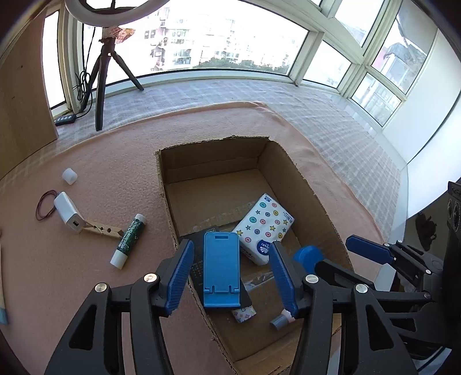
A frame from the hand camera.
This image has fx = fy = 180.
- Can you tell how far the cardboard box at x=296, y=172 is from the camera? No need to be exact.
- 23 centimeters
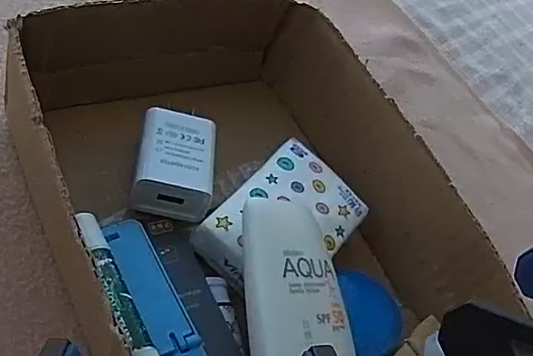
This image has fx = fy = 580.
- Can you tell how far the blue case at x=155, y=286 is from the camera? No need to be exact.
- 24 centimeters
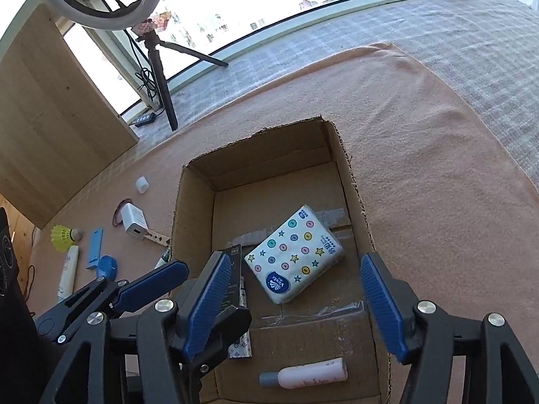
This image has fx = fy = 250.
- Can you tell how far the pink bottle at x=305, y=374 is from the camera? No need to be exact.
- 16 centimeters
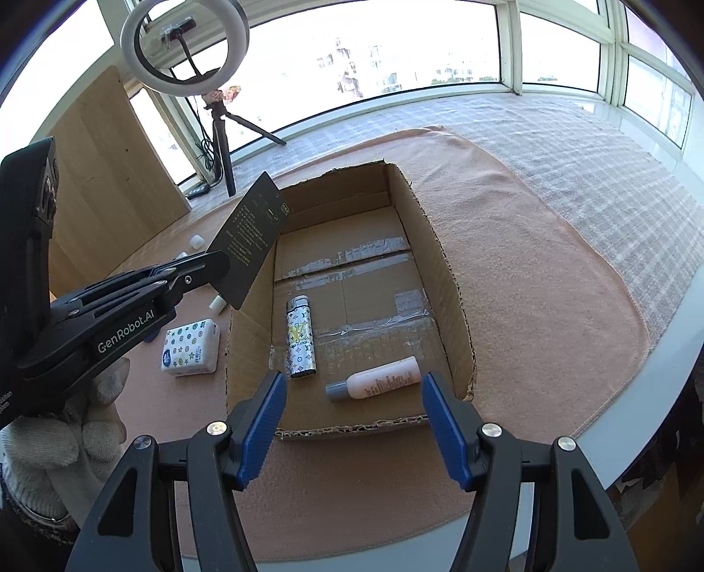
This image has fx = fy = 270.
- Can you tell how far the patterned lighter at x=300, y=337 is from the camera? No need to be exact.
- 24 centimeters
